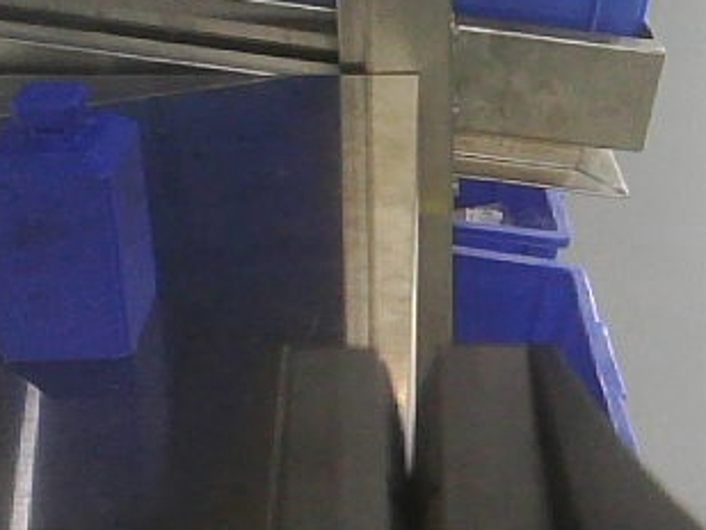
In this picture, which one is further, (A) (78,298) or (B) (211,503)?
(A) (78,298)

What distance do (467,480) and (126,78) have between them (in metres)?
0.572

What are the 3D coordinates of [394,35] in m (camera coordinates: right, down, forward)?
(0.022, -0.127, 0.615)

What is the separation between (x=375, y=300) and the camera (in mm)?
416

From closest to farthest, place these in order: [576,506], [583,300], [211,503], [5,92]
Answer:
[576,506] < [211,503] < [5,92] < [583,300]

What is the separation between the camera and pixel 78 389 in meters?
0.372

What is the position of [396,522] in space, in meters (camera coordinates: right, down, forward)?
(0.004, 0.020, 0.093)

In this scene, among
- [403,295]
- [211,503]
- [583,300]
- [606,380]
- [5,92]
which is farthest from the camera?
[583,300]

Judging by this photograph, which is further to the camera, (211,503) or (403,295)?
(403,295)

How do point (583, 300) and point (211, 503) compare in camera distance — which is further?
point (583, 300)

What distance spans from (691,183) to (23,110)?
77.14 inches

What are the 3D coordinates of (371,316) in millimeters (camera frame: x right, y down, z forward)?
(7, 18, 408)

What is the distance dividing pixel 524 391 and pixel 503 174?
2.053ft

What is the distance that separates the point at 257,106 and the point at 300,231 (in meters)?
0.146

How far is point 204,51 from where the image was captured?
2.142 ft

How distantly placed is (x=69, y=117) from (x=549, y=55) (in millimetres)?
368

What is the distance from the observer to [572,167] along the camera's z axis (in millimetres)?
720

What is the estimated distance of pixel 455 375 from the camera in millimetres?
107

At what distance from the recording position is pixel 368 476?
0.313 feet

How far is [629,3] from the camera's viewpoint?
677 mm

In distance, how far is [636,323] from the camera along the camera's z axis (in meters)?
1.763

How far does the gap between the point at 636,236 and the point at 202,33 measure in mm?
1456

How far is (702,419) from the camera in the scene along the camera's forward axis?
1555 mm
